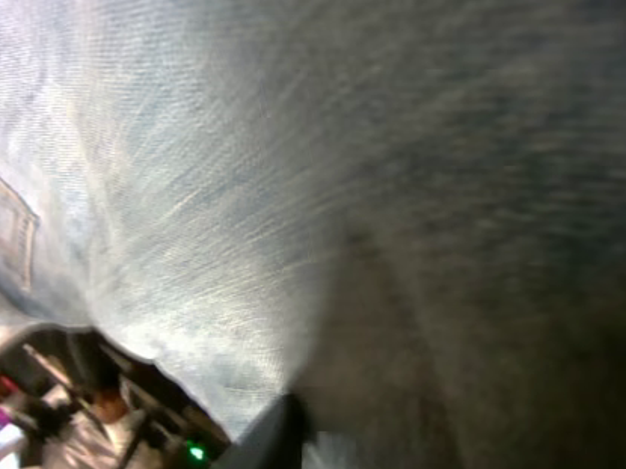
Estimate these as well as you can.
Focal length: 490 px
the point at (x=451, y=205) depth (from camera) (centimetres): 6.5
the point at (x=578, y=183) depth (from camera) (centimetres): 5.5
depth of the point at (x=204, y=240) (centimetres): 10.3
